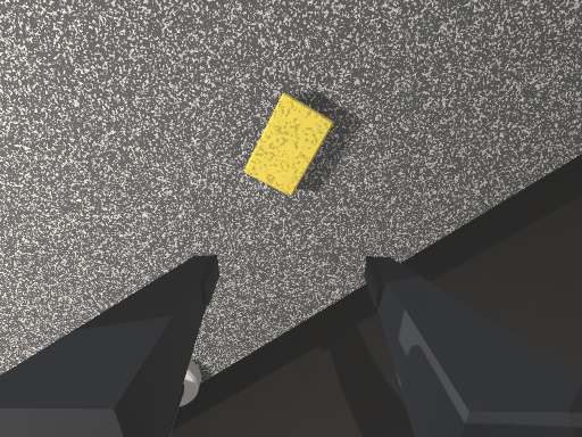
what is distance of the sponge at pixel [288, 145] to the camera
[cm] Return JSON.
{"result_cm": 30.8}
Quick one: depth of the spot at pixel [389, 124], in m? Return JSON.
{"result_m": 0.331}
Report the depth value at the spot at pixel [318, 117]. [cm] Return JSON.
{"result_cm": 29.9}
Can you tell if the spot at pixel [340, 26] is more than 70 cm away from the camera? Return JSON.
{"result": false}
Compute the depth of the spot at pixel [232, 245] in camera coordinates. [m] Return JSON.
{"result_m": 0.380}
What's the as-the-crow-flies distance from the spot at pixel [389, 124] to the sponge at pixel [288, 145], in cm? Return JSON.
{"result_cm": 11.3}
